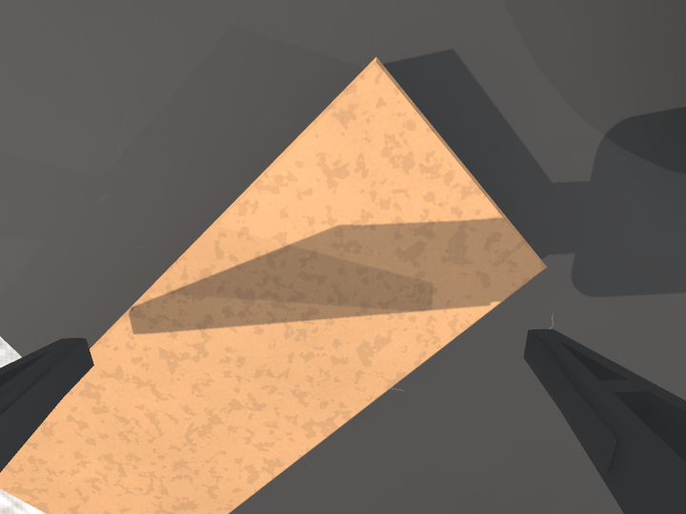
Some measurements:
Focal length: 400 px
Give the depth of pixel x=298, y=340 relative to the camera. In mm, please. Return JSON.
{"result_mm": 102}

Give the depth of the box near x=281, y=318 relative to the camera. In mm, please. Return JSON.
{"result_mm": 100}

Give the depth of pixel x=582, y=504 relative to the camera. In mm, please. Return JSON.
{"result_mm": 162}

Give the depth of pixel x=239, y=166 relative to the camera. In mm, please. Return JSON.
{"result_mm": 109}

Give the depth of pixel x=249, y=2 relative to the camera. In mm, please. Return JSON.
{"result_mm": 95}

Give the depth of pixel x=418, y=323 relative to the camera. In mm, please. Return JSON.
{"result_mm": 102}

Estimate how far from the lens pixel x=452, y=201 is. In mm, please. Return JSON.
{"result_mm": 91}

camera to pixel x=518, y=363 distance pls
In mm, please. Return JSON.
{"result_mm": 136}

